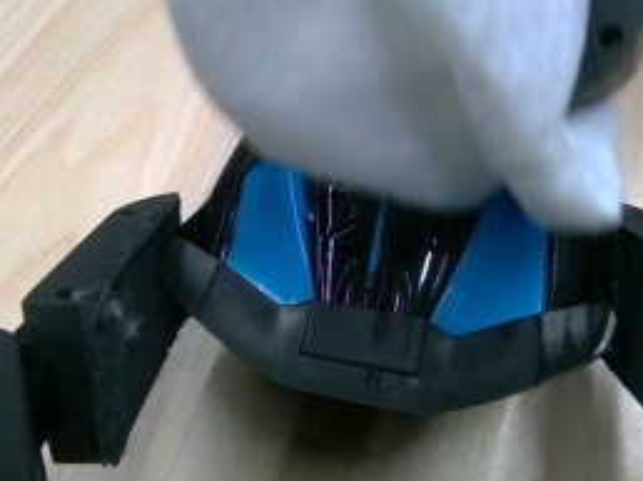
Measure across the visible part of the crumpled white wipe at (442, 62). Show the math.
Physical size ~ 4.8 cm
Edge pixels: (190, 62), (579, 62)
Size in pixels = 579 - 190 = 389 px
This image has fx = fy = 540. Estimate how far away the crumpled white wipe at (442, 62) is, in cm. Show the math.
Distance from the camera = focal length * physical size / size in pixels = 540 * 4.8 / 389 = 6.7 cm
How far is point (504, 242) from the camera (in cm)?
7.6
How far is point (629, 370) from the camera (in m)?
0.076
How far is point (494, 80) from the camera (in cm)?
6.1
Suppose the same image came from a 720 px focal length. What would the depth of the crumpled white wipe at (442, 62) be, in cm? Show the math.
Distance from the camera = focal length * physical size / size in pixels = 720 * 4.8 / 389 = 8.9 cm
